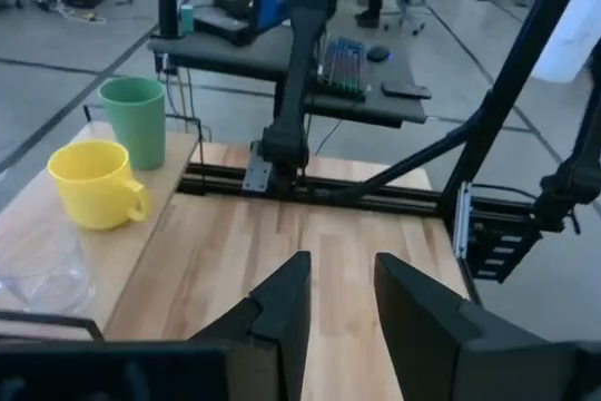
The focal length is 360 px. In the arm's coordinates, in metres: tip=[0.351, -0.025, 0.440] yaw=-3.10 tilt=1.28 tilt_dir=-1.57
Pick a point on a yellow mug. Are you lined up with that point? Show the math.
Yellow mug: at (92, 183)
Going straight down, the gripper lands: below the image
Offset right in the image ≈ -0.240 m
Offset up in the image ≈ 0.267 m
Image right, in the arm's axes = (cos(yaw), sin(yaw)) = (cos(-3.10), sin(-3.10)) = (-0.999, -0.042)
Image up, in the arm's axes = (-sin(yaw), cos(yaw)) = (0.042, -0.999)
Move = offset right × image right + offset up × image up = -0.240 × (-0.999, -0.042) + 0.267 × (0.042, -0.999) = (0.251, -0.257) m
New position = tip + move = (0.351, -0.025) + (0.251, -0.257) = (0.602, -0.282) m
Length of the move = √(0.251² + (-0.257)²) = 0.359 m
Lined up (within 0.02 m)? 0.359 ≥ 0.02, so no
